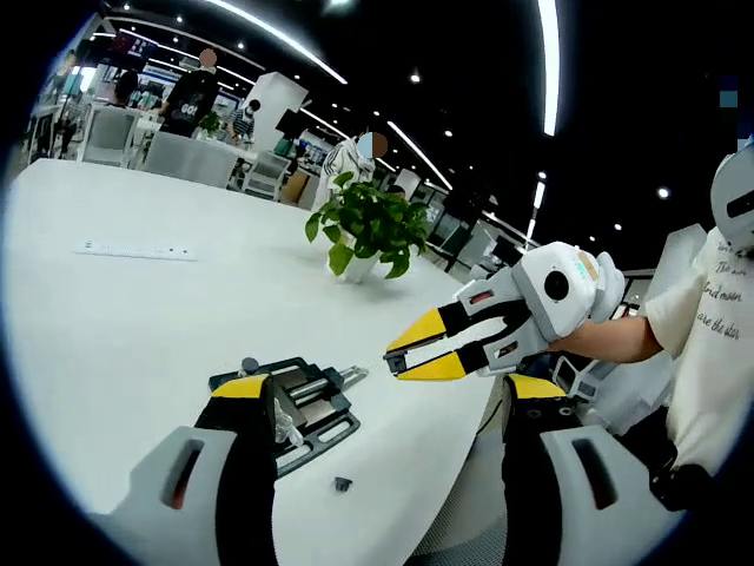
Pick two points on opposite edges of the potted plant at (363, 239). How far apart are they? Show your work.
True size ≈ 26.0 cm
Edges: (347, 278), (384, 193)
Apparent size = √((384 - 347)² + (278 - 193)²) = 93 px
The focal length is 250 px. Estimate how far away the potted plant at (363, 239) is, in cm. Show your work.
Distance from the camera = focal length · true size / apparent size = 250 · 26.0 / 93 = 69.9 cm
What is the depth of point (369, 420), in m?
0.299
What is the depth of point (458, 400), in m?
0.440
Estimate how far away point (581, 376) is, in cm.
142.8
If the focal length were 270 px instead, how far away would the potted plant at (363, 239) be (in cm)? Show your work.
Distance from the camera = focal length · true size / apparent size = 270 · 26.0 / 93 = 75.5 cm
